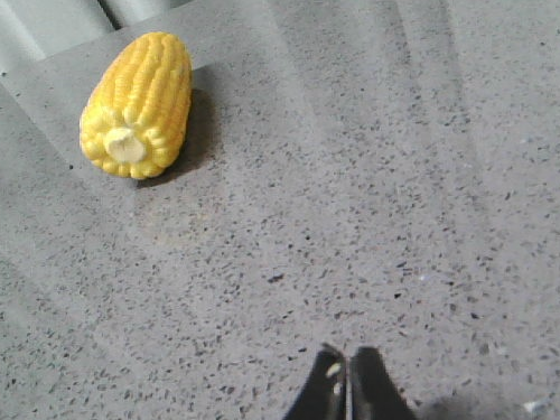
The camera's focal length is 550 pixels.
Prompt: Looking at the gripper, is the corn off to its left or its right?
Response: Left.

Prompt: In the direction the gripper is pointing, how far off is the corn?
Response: 18.0 cm.

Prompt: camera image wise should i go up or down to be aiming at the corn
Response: Up.

